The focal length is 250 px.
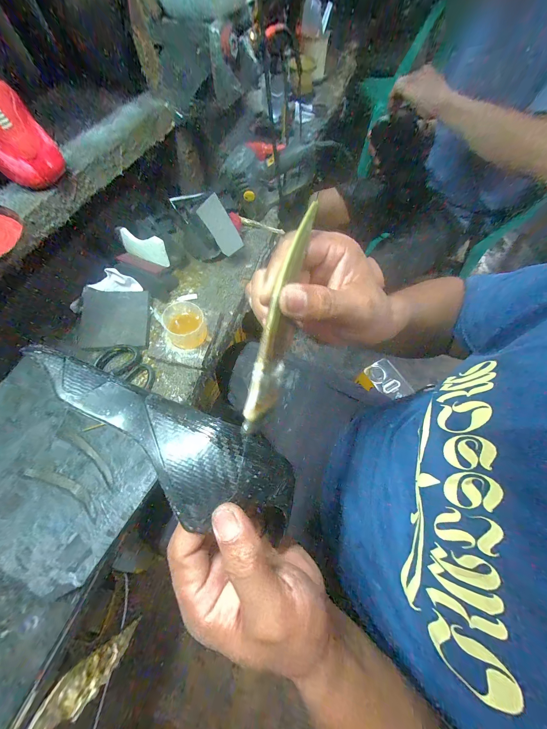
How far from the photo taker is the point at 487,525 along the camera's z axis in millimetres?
171

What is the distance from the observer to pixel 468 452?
0.203 m

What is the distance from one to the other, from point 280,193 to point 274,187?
0.79 inches

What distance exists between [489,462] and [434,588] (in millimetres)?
102

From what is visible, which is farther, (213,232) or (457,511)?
(213,232)

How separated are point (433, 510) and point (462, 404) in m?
0.096

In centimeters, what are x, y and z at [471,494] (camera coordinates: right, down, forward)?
(15.3, 10.1, 18.9)

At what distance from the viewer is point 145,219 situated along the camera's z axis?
53.6 cm

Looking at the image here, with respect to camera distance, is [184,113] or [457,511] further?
[184,113]

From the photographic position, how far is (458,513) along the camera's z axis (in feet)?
0.623

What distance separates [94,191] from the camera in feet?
1.505

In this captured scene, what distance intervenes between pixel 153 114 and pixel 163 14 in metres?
0.135

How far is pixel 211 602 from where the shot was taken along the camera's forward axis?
0.458ft

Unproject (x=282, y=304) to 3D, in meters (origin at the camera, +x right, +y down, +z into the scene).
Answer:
(0.005, -0.034, 0.140)

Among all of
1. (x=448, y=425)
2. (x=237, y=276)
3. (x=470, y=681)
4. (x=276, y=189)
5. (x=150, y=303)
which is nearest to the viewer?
(x=470, y=681)

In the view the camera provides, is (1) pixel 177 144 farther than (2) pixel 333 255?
Yes

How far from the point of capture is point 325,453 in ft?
0.979

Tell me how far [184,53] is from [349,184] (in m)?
0.386

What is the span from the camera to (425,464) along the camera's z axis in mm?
237

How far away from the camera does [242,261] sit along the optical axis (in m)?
0.546

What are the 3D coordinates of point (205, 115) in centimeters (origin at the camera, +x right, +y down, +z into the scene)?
(-14.2, -51.7, 51.1)

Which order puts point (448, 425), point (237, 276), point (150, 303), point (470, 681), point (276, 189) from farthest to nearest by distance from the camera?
point (276, 189) > point (237, 276) > point (150, 303) > point (448, 425) > point (470, 681)

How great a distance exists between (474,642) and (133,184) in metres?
0.790
